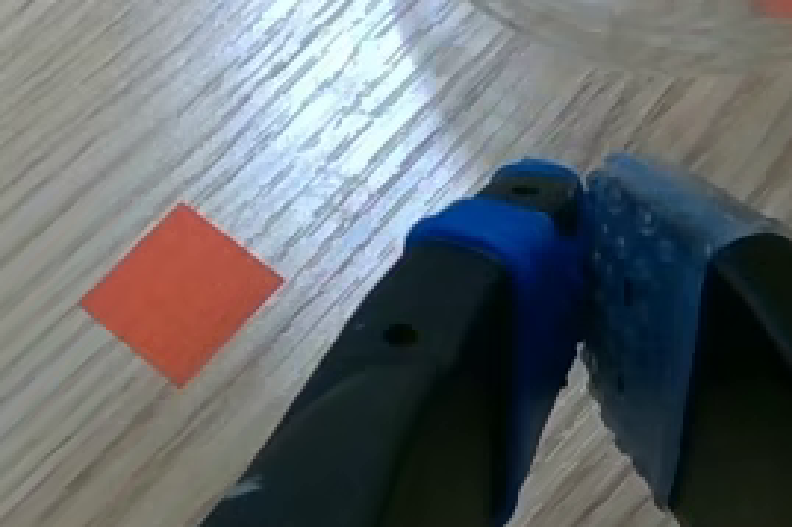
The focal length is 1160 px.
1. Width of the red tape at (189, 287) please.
about 1.9 cm
